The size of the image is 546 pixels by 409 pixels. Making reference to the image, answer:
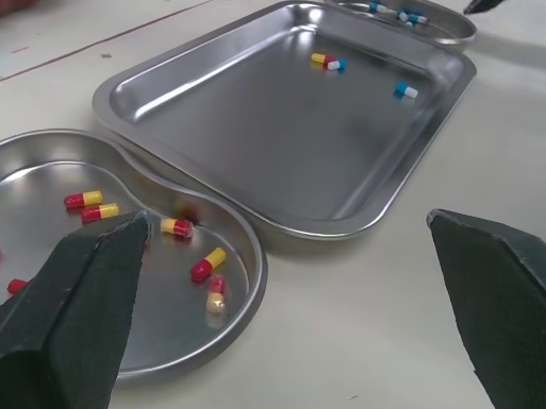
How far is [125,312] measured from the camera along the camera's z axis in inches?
3.30

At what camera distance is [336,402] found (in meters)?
0.176

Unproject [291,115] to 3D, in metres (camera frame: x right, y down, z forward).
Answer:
(0.014, -0.071, 0.331)

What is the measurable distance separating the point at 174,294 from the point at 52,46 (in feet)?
0.926

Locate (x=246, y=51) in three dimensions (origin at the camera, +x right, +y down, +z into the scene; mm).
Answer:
(-25, -146, 393)

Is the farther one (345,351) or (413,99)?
(413,99)

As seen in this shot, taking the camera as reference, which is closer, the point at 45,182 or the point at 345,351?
the point at 345,351

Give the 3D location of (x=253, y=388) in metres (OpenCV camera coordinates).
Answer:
(-0.008, 0.076, 0.175)

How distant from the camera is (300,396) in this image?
0.176 metres

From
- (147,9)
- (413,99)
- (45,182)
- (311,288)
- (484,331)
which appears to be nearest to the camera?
(484,331)

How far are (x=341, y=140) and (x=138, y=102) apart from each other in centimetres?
15.3

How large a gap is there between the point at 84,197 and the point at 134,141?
4.3 cm

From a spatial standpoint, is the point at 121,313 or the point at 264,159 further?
the point at 264,159

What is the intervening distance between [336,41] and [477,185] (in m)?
0.230

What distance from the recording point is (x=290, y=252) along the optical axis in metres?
0.228

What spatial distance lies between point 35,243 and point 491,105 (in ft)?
1.226

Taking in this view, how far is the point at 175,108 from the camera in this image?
1.035 feet

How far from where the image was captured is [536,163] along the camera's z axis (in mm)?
321

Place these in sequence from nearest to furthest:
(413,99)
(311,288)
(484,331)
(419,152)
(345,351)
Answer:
1. (484,331)
2. (345,351)
3. (311,288)
4. (419,152)
5. (413,99)

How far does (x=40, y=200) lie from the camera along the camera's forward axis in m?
0.232

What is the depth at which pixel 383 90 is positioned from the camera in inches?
14.86

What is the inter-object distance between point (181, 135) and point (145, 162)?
0.050 metres

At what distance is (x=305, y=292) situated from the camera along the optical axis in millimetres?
211
